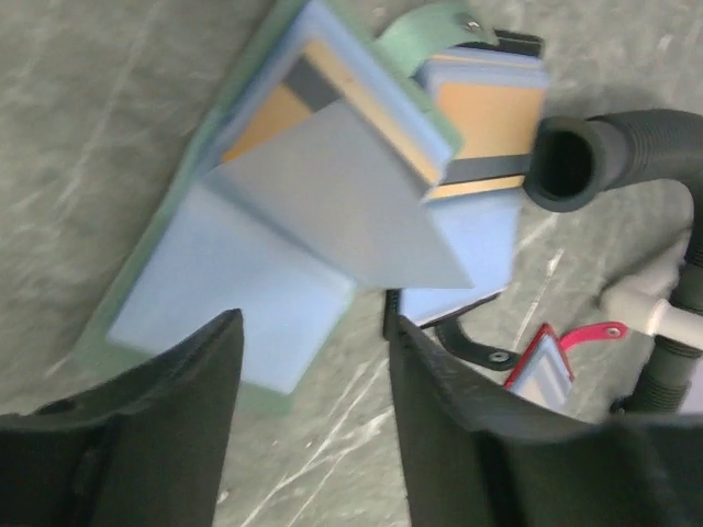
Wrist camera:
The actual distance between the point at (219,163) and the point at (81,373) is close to 8.9 centimetres.
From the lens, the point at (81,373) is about 16.2 centimetres away.
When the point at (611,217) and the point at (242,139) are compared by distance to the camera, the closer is the point at (242,139).
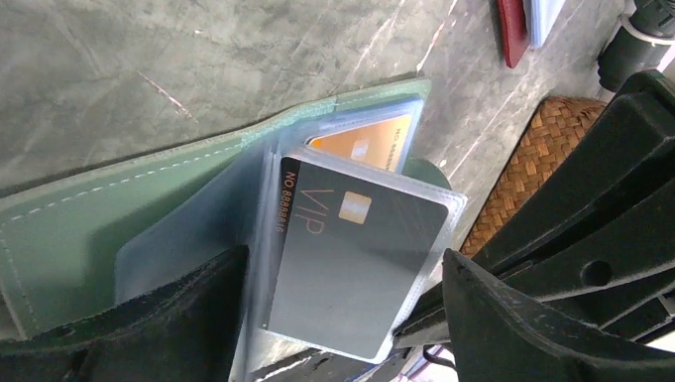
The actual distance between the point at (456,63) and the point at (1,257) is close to 18.7 centimetres.
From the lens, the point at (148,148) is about 11.0 centimetres away.
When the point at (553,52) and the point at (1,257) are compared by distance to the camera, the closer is the point at (1,257).
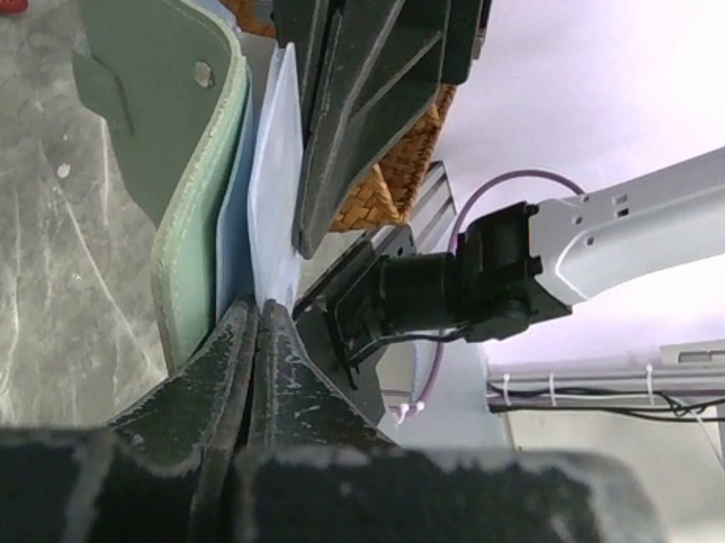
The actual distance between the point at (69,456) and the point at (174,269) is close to 8.7 centimetres.
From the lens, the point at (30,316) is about 25.7 centimetres away.
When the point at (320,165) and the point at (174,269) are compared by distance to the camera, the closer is the point at (174,269).
